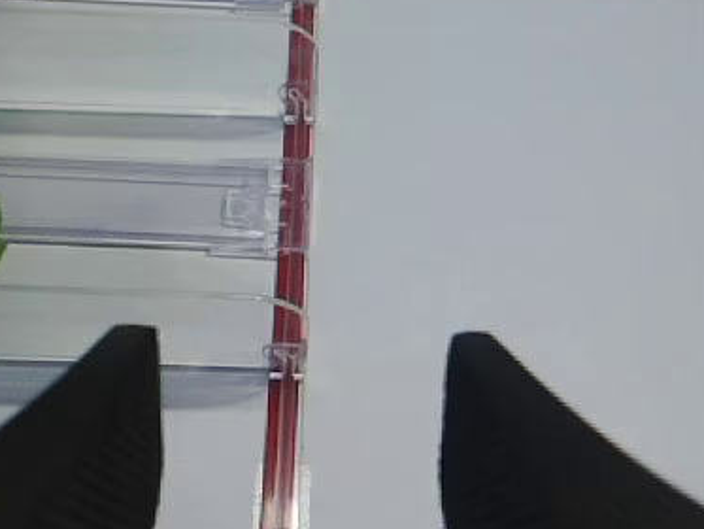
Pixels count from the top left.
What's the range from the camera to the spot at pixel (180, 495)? The spot at pixel (180, 495) sits about 290 mm away.
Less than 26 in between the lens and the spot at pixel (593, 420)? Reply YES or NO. YES.
